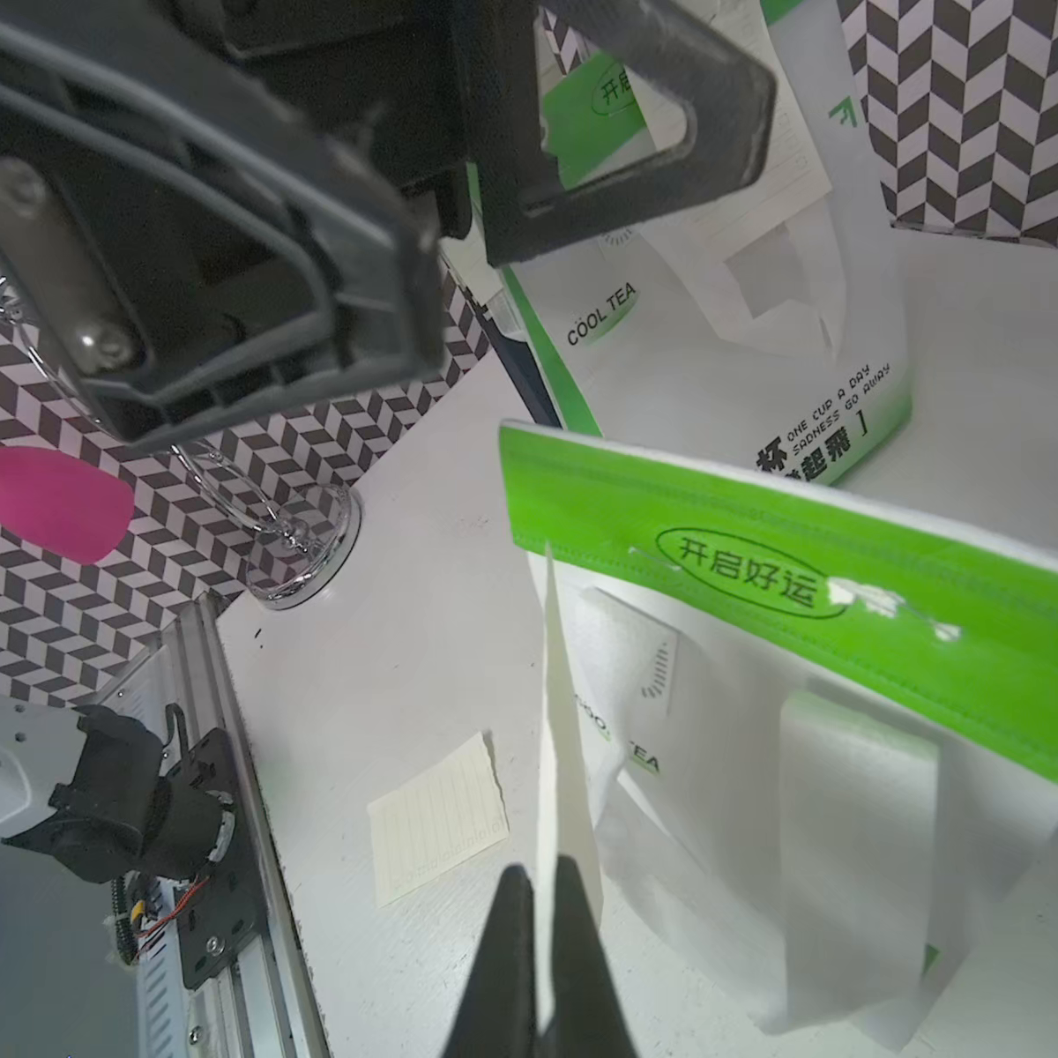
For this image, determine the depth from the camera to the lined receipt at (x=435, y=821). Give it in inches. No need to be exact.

16 inches

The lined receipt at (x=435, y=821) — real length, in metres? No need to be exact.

0.10 metres

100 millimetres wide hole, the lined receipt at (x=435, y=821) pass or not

yes

